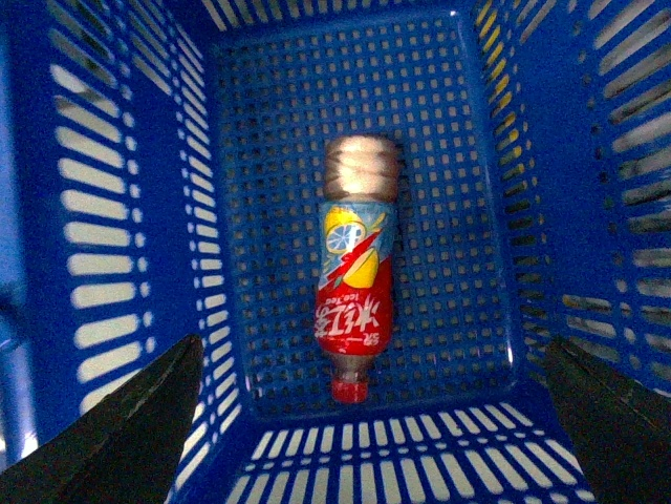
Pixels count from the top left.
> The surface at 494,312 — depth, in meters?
roughly 0.370 meters
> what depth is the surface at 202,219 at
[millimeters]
roughly 342 millimeters
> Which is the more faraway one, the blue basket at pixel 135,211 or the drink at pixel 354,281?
the drink
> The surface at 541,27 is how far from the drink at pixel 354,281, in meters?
roughly 0.225 meters
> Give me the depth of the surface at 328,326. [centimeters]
roughly 32.9 centimeters
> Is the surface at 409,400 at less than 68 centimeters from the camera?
yes
